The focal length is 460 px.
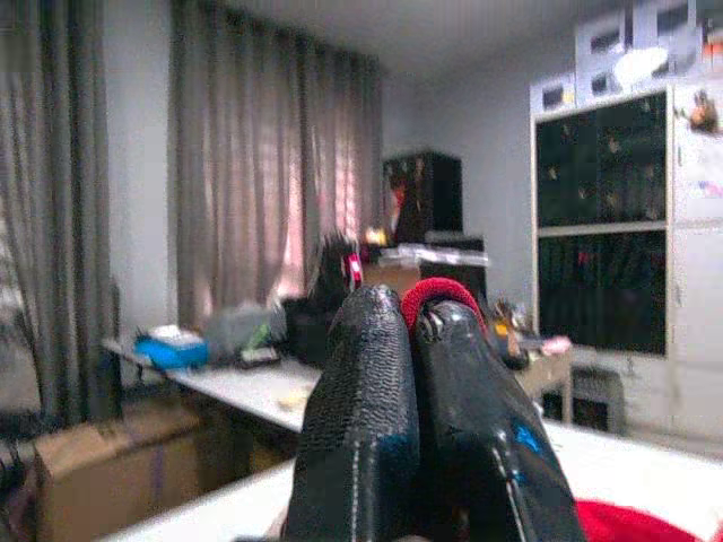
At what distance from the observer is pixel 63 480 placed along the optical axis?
1156 mm

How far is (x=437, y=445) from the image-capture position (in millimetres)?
63

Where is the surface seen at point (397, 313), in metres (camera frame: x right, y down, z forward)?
(0.005, 0.007, 0.080)

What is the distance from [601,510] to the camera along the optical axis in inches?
22.32

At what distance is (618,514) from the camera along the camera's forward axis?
0.559 metres

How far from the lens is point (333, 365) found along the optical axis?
2.78 inches

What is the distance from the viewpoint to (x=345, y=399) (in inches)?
2.48

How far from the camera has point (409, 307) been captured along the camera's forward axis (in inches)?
3.46

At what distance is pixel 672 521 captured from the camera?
0.564m

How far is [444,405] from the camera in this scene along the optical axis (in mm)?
66
